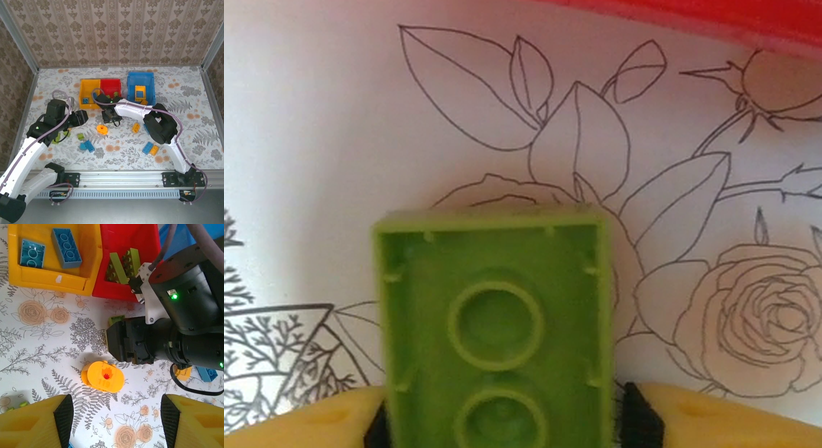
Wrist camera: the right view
depth at the surface at x=359, y=415: 3.1 inches
the surface at x=737, y=415 depth estimate: 3.1 inches
range to the green lego at pixel x=498, y=341: 3.3 inches
